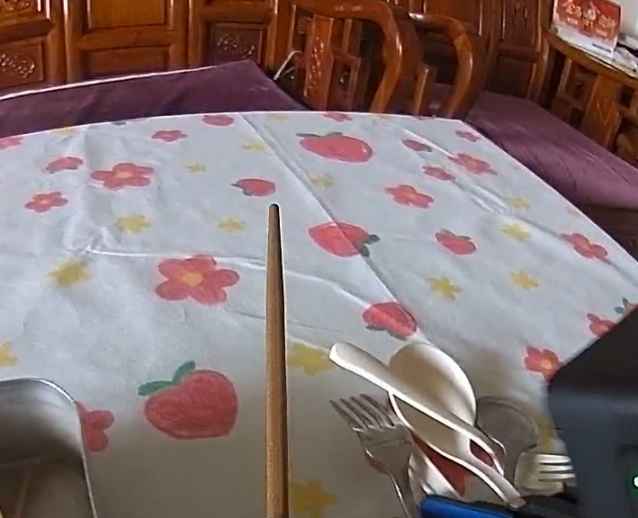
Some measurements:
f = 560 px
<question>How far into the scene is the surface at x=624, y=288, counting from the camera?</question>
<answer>approx. 46.5 centimeters</answer>
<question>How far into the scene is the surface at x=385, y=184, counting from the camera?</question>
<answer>approx. 52.6 centimeters</answer>
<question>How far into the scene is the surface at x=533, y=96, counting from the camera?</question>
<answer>approx. 151.3 centimeters</answer>
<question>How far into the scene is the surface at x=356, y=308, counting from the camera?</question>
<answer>approx. 35.8 centimeters</answer>
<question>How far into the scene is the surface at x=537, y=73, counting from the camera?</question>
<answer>approx. 149.2 centimeters</answer>
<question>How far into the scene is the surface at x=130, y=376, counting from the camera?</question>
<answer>approx. 27.9 centimeters</answer>
